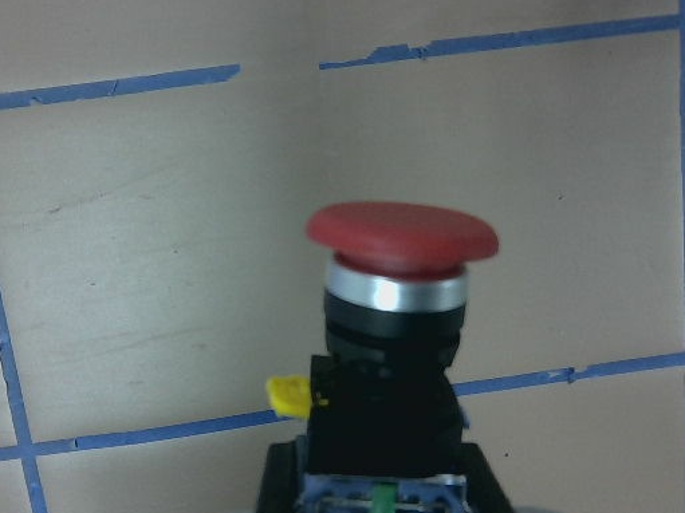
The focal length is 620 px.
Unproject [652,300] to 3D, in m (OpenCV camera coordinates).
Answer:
(0.225, 0.032, 0.458)

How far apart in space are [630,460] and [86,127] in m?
0.460

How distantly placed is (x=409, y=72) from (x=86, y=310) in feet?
0.888

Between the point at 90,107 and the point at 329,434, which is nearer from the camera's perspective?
the point at 329,434

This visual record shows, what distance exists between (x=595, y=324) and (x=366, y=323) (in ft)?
1.195

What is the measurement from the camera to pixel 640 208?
446 millimetres

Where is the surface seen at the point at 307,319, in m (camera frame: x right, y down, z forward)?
(-0.025, 0.044, 0.436)

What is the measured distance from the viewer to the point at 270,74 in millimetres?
406

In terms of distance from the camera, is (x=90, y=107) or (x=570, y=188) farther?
(x=570, y=188)

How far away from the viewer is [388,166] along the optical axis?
423 millimetres

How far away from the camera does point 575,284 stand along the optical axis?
450 millimetres

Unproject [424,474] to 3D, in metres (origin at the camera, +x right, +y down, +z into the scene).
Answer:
(0.018, 0.048, 0.137)

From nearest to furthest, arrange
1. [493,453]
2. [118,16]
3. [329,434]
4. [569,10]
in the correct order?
[329,434] < [118,16] < [569,10] < [493,453]

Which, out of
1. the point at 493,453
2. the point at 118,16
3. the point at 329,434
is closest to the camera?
the point at 329,434

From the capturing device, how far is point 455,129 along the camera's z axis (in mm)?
424

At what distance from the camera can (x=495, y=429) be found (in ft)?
1.519

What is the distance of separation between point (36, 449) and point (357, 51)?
354mm

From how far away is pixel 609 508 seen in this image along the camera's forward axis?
0.484 metres

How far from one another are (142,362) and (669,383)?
1.267ft

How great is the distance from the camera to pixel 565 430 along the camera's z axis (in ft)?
1.539

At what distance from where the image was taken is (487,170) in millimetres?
430

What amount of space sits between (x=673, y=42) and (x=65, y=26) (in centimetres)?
40.3

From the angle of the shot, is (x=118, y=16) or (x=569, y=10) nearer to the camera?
(x=118, y=16)
